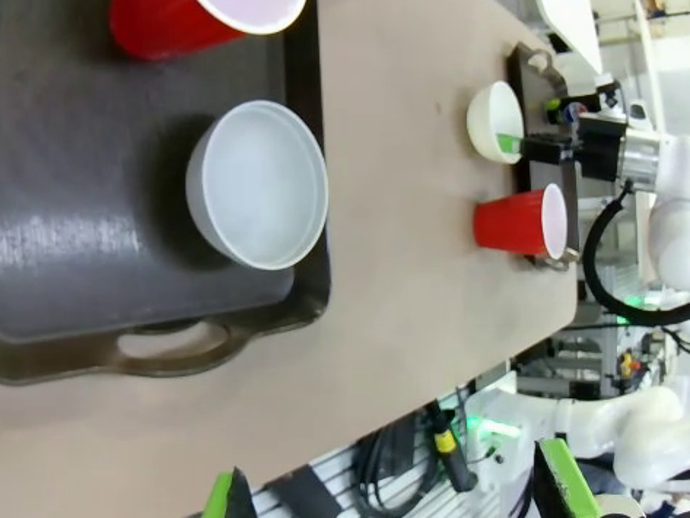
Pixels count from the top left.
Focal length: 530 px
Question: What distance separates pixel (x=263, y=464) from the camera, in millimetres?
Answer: 429mm

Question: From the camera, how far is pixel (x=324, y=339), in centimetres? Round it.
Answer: 49cm

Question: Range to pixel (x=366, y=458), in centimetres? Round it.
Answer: 74cm

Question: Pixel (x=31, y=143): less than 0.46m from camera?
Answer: yes

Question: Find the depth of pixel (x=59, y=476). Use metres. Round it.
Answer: 0.28m

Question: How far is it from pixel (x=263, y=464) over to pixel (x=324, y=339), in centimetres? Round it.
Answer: 13cm

